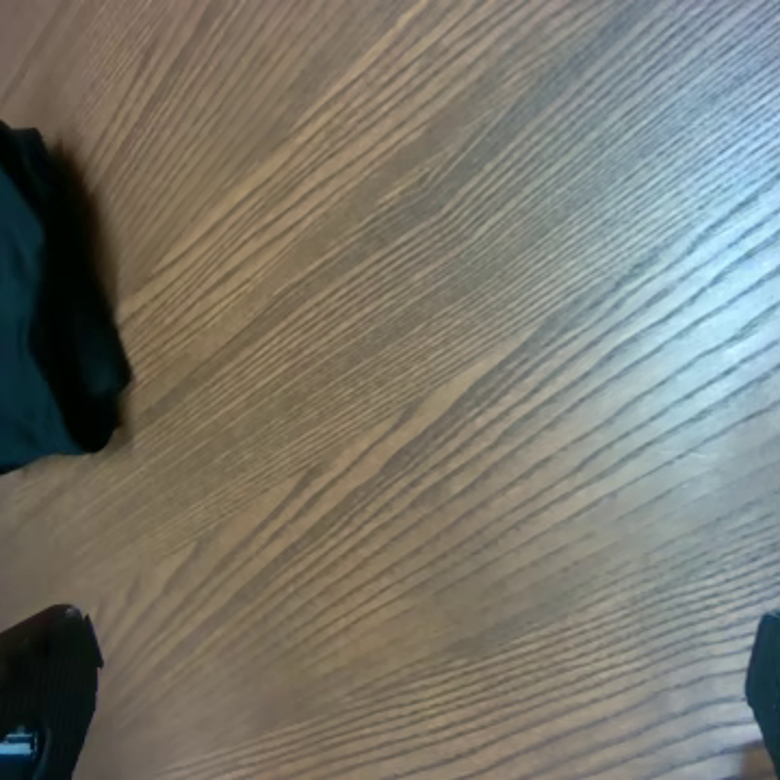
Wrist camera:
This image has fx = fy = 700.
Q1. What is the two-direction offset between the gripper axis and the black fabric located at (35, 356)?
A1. 25.4 centimeters to the left; 9.9 centimeters down.

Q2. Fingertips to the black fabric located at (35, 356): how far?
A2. 44.2 centimeters.

